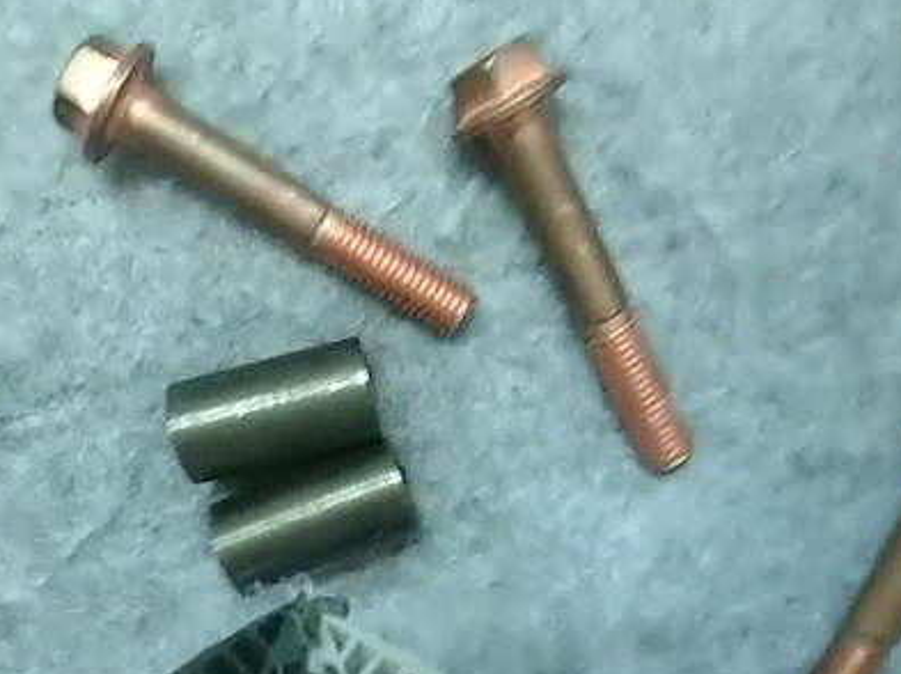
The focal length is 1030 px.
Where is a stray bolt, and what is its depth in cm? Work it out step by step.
Position in the image: (500, 92)
Endpoints: (492, 54), (619, 417)
Span in the image = √((619 − 492)² + (417 − 54)²) = 385 px
True span ≈ 6.4 cm
Depth = focal length × true span ÷ span in the image = 1030 × 6.4 ÷ 385 = 17.1 cm
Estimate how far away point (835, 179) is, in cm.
17.3
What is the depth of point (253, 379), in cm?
17.1
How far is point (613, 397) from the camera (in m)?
0.18
